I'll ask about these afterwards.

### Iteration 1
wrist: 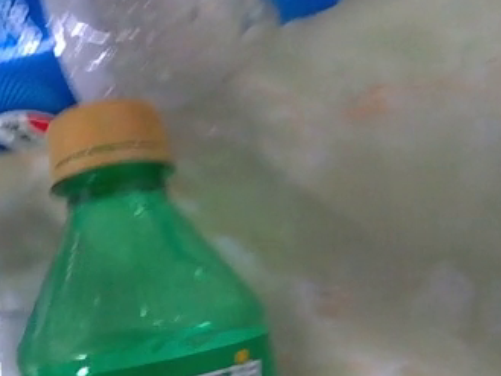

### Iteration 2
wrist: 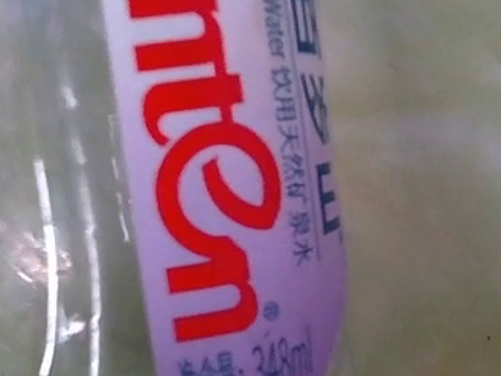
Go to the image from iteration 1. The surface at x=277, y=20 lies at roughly 15.8 cm from the camera.
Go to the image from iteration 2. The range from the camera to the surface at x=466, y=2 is 9.2 cm.
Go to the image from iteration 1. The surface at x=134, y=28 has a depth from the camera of 14.4 cm.
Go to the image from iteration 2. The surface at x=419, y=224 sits 9.5 cm from the camera.
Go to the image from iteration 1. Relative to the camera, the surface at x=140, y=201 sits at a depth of 13.9 cm.
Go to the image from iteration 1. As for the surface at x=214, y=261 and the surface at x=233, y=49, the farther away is the surface at x=233, y=49.
